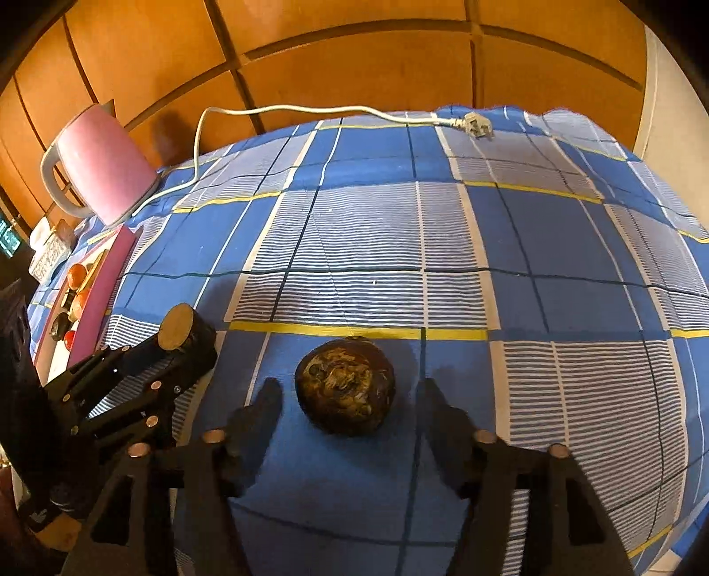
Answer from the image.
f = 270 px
> Range to the round dark fruit at pixel (346, 391)?
Approx. 0.11 m
> What is the depth value of point (275, 148)?
Approx. 0.32 m
> What's the distance to point (224, 291) from the camera position?
Approx. 0.19 m
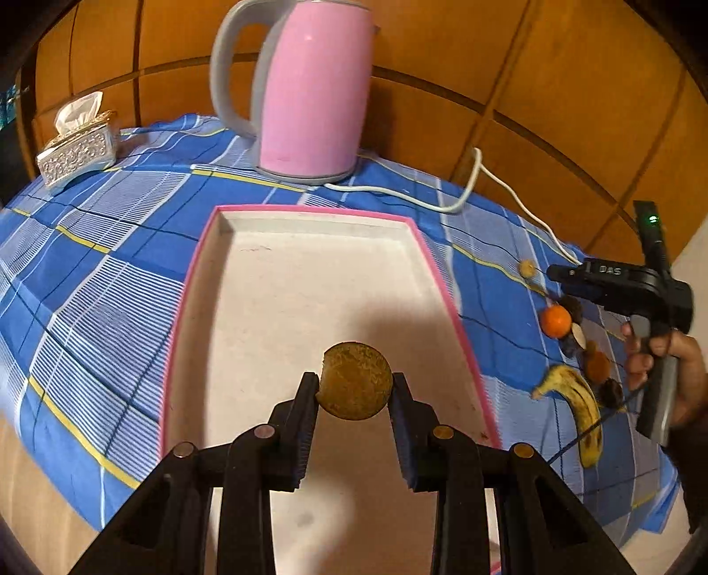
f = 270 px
> Range to point (547, 254)?
Approx. 0.38 m
> What is the depth value of the pink kettle at pixel (309, 89)?
Approx. 0.21 m
> What's the distance to the round brown fruit at pixel (355, 380) from the camera position?
Approx. 0.10 m
